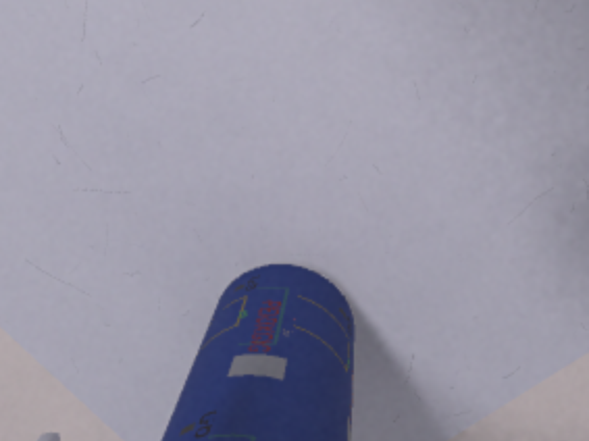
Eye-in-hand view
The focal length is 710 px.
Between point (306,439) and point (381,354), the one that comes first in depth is point (306,439).
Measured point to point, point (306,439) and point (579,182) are 133 millimeters apart.
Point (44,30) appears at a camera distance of 240 millimeters.
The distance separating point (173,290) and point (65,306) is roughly 45 millimeters.
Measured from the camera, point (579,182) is 242 millimeters away.
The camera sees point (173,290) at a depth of 273 millimeters.
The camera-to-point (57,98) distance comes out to 249 millimeters.
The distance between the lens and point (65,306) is 280 millimeters.
